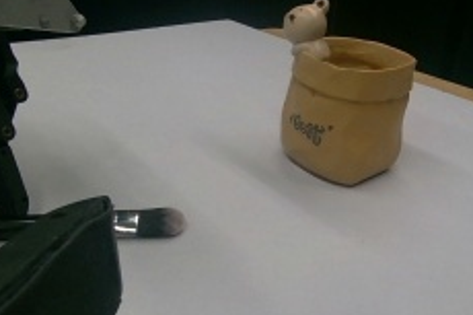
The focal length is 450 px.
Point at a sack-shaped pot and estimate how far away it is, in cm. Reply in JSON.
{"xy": [346, 103], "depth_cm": 26.6}
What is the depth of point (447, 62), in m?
1.609
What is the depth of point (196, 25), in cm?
66.4
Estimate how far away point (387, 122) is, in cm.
27.9
